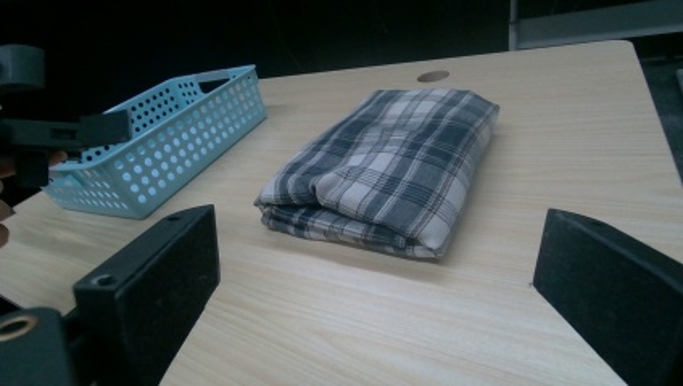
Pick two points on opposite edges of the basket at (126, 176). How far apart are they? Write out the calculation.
Real size ≈ 32.6 cm
Opposite edges: (71, 210), (246, 66)
Apparent size = √((246 - 71)² + (210 - 66)²) = 227 px
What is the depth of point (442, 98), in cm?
34.1
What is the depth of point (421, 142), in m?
0.285
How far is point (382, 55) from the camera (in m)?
1.797
